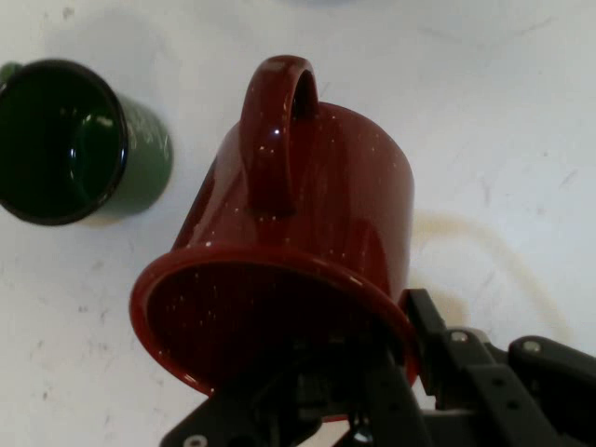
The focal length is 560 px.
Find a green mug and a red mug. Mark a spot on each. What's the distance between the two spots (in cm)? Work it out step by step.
Green mug: at (84, 149), depth ≈ 38.6 cm
Red mug: at (301, 228), depth ≈ 14.0 cm
Difference across the image ≈ 15.5 cm
Depth difference = 38.6 − 14.0 = 24.6 cm
Straight-line distance = √(difference across the image² + depth difference²) = √(15.5² + 24.6²) = 29.1 cm
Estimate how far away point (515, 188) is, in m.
0.337
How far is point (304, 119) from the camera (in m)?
0.179
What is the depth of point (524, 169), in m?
0.337
